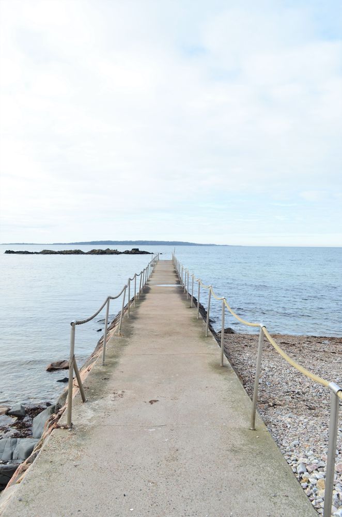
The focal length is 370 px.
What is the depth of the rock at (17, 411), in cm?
766.8
